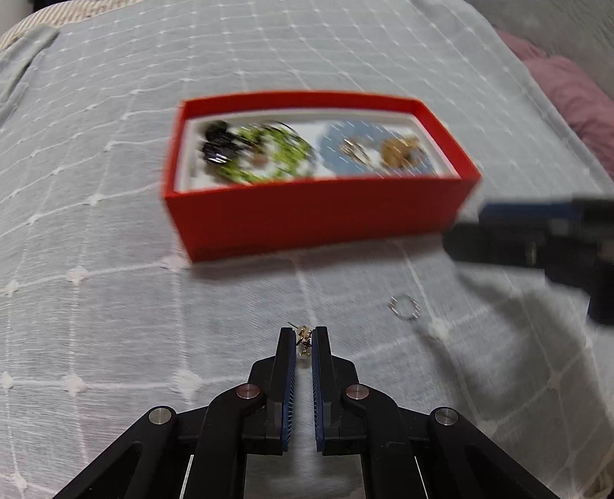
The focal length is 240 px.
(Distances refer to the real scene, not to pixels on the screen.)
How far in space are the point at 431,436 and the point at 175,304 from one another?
0.441 feet

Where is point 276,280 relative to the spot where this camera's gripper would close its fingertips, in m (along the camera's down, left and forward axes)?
(-0.022, 0.017, 0.026)

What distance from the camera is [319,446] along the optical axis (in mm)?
67

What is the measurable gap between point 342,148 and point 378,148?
2.9 centimetres

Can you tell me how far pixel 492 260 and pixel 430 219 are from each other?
3.45 inches

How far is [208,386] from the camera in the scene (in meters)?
0.120

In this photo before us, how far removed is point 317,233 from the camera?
0.160 m

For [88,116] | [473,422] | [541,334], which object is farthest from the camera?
[88,116]

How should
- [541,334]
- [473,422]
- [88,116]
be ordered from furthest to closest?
[88,116], [541,334], [473,422]

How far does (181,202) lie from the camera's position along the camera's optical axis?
11.7 centimetres

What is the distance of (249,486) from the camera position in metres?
0.095

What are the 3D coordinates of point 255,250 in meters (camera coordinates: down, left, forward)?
(-0.004, 0.030, 0.162)

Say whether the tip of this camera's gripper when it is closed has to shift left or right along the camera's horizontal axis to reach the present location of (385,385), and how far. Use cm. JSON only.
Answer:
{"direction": "right", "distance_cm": 4.0}

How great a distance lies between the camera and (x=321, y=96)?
174mm

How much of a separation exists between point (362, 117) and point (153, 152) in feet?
0.577

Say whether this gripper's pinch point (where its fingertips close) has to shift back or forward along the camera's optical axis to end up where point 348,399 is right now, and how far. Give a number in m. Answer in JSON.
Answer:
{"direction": "back", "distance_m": 0.057}

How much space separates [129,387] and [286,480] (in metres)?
0.089

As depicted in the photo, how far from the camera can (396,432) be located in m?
0.061

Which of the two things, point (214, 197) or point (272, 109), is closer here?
point (214, 197)

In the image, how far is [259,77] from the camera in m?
0.301

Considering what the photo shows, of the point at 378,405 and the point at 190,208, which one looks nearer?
the point at 378,405

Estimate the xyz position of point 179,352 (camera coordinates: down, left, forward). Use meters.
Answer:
(0.048, 0.065, 0.126)

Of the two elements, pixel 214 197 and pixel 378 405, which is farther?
pixel 214 197

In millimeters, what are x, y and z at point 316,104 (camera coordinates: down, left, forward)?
(-108, -6, 178)

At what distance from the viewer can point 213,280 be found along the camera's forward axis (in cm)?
15.1

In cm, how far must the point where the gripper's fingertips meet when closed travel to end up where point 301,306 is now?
2.1

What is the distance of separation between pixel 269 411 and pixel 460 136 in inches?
13.24
